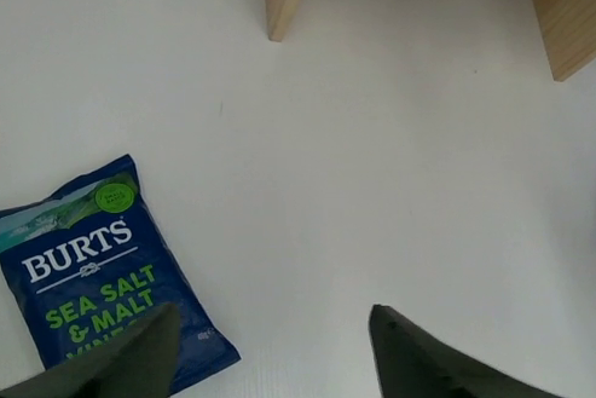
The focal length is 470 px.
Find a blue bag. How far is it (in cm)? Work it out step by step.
Location: (86, 260)
Endpoints: (31, 330), (171, 253)
Span in pixels = √((171 − 31)² + (330 − 253)²) = 160 px
Actual span ≈ 11.6 cm
Depth = focal length × actual span ÷ span in pixels = 470 × 11.6 ÷ 160 = 34.1 cm
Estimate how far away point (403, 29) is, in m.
0.557
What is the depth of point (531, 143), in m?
0.566
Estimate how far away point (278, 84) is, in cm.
48.7
